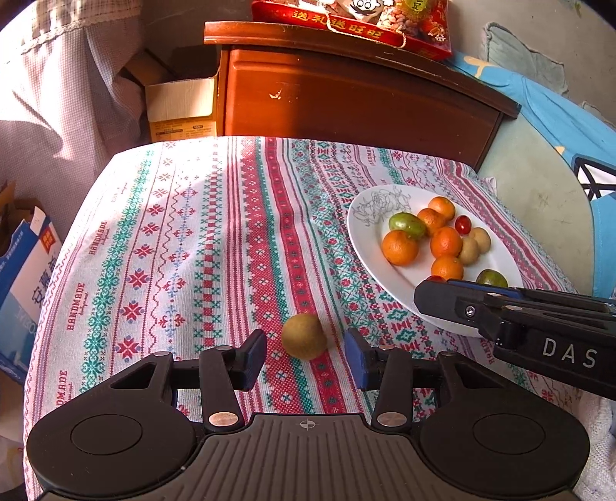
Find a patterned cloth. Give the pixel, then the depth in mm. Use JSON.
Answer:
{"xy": [184, 247], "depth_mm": 218}

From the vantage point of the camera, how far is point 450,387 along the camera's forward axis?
2.74 inches

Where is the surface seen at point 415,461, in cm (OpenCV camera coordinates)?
(2.2, 3.9, 4.5)

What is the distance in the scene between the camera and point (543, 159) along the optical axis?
312mm

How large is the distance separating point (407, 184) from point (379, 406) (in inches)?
13.70

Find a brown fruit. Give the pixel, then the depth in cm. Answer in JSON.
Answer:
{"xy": [303, 336], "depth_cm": 16.4}

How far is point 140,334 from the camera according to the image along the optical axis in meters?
0.162

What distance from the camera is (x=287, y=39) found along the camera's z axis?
0.252 metres

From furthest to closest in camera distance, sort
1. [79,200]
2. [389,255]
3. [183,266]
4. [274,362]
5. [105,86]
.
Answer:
[79,200], [105,86], [389,255], [183,266], [274,362]

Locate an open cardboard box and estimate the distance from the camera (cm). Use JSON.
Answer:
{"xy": [181, 104], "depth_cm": 39.6}

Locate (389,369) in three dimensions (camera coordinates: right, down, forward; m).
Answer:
(0.026, 0.033, 0.084)

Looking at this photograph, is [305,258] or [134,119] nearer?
[305,258]

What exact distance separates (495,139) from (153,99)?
2.001 ft

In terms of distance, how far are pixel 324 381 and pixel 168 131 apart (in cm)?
49.1

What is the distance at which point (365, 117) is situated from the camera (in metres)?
0.357

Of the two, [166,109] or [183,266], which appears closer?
[183,266]

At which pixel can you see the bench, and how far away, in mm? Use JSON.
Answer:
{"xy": [173, 231], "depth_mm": 229}

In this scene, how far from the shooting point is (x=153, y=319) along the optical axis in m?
0.170

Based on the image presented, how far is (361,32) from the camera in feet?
1.344

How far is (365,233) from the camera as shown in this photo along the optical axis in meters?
0.250

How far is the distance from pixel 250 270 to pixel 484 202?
0.363 meters
